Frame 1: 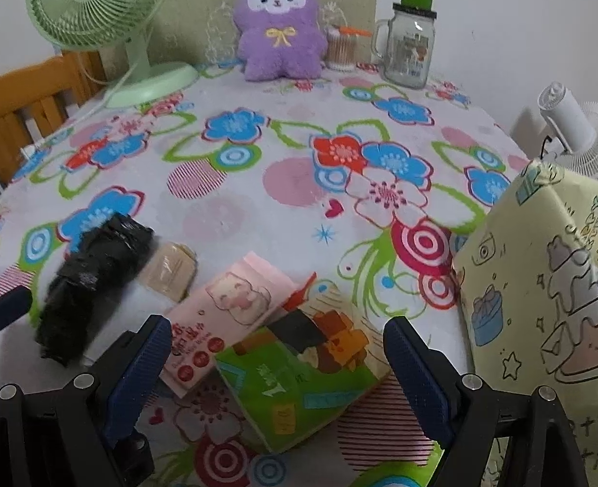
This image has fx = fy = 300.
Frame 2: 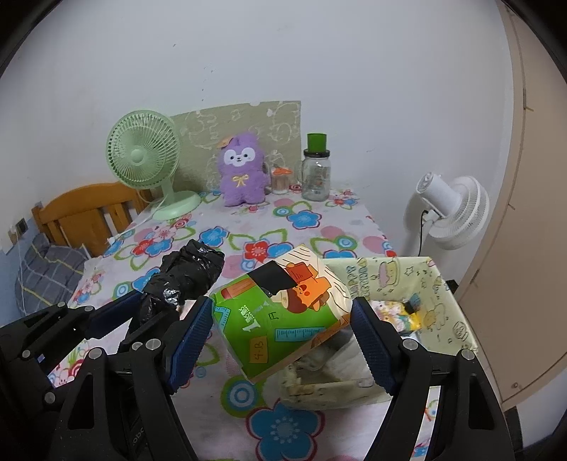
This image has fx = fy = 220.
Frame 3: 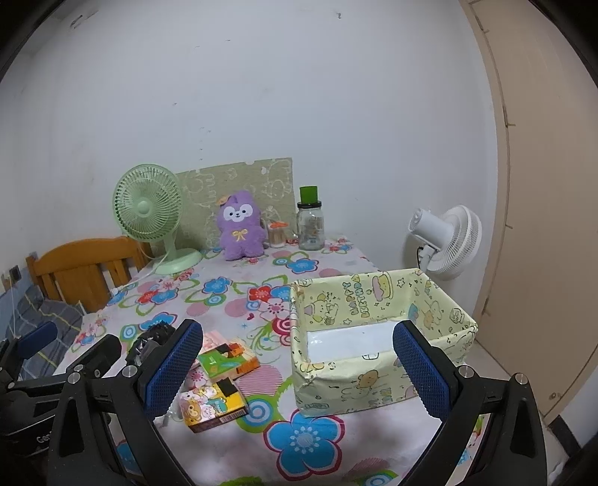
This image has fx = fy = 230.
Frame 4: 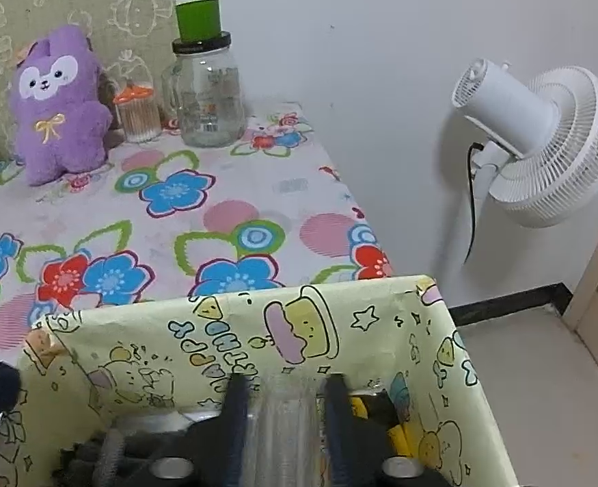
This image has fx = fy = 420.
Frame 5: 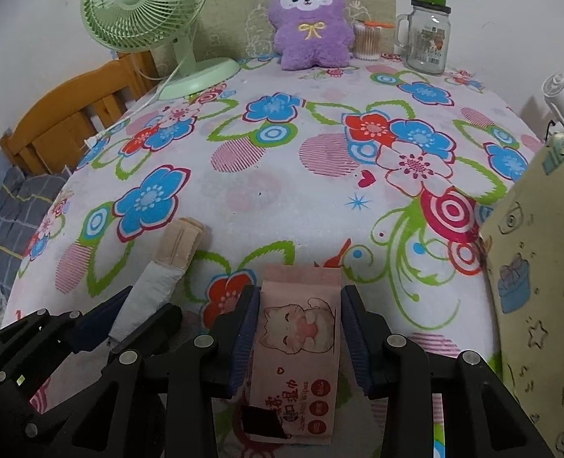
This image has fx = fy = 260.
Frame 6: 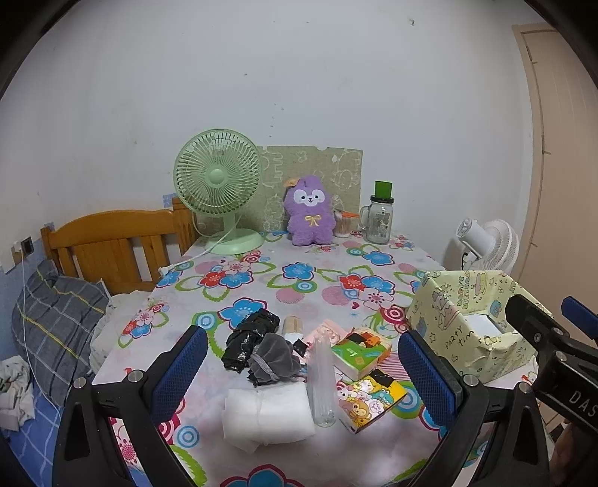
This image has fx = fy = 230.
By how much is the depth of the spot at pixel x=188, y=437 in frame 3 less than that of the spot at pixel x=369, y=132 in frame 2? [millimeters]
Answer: 435
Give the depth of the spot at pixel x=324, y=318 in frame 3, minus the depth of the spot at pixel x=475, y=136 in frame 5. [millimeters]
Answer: 114
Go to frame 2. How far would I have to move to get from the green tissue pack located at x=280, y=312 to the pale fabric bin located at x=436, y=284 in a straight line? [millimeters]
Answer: 224
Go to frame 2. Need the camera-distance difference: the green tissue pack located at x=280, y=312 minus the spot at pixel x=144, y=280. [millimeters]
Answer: -267
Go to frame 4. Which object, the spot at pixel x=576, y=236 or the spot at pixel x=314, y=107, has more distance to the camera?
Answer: spot at pixel x=576, y=236
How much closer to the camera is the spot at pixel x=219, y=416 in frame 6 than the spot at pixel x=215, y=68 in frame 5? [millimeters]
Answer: 189
